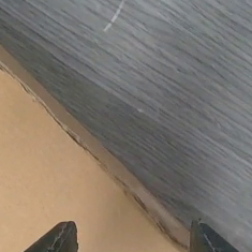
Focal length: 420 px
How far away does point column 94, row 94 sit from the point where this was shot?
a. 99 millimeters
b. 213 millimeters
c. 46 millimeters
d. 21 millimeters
b. 213 millimeters

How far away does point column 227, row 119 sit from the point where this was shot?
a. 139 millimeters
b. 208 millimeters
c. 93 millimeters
b. 208 millimeters

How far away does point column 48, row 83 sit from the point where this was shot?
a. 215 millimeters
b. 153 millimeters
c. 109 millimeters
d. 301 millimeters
a. 215 millimeters

